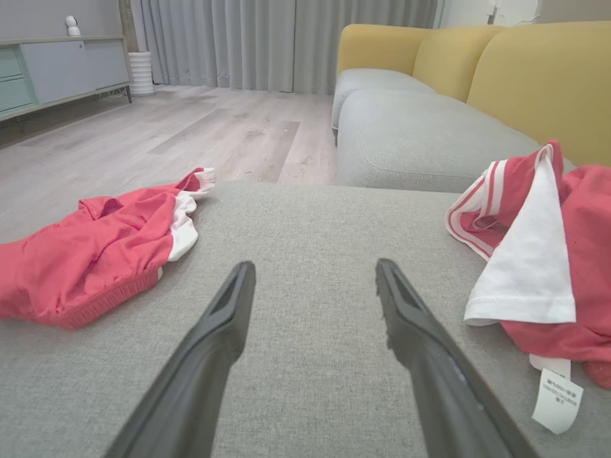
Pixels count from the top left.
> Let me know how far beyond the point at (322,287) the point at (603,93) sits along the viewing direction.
approximately 46.1 centimetres
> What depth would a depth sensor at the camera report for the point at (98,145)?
approximately 173.6 centimetres
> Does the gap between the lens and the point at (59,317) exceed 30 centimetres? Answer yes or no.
no
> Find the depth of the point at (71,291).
approximately 23.1 centimetres
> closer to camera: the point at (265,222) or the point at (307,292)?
the point at (307,292)
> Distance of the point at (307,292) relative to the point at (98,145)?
approximately 193.5 centimetres
